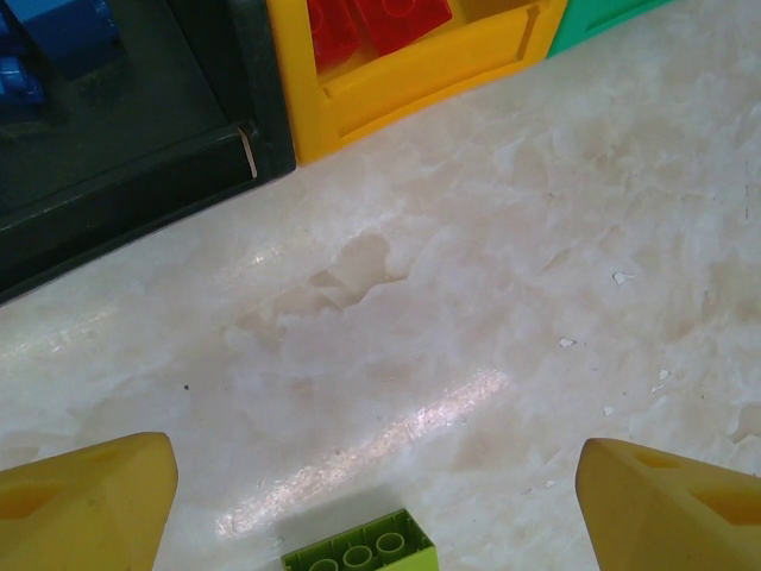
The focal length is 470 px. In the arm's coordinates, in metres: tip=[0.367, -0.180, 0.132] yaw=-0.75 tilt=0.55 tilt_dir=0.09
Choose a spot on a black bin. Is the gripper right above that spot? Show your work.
Black bin: at (143, 179)
Spot straight below the gripper: (273, 355)
Offset right in the image: about -0.047 m
Offset up in the image: about 0.065 m
Image right, in the arm's axes = (cos(yaw), sin(yaw)) = (cos(-0.75), sin(-0.75)) = (0.732, -0.682)
Image up, in the arm's axes = (-sin(yaw), cos(yaw)) = (0.682, 0.732)
Move = offset right * image right + offset up * image up = -0.047 * (0.732, -0.682) + 0.065 * (0.682, 0.732) = (0.010, 0.080) m
New position = tip + move = (0.367, -0.180) + (0.010, 0.080) = (0.377, -0.100) m
Length of the move = sqrt(0.010^2 + 0.080^2) = 0.081 m
Lined up (within 0.02 m)? 0.081 >= 0.02, so no
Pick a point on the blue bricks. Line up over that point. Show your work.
Blue bricks: at (48, 48)
Spot straight below the gripper: (273, 355)
Offset right in the image: about -0.073 m
Offset up in the image: about 0.103 m
Image right, in the arm's axes = (cos(yaw), sin(yaw)) = (cos(-0.75), sin(-0.75)) = (0.732, -0.682)
Image up, in the arm's axes = (-sin(yaw), cos(yaw)) = (0.682, 0.732)
Move = offset right * image right + offset up * image up = -0.073 * (0.732, -0.682) + 0.103 * (0.682, 0.732) = (0.017, 0.125) m
New position = tip + move = (0.367, -0.180) + (0.017, 0.125) = (0.384, -0.055) m
Length of the move = sqrt(0.017^2 + 0.125^2) = 0.126 m
Lined up before moving (within 0.02 m)? 0.126 >= 0.02, so no
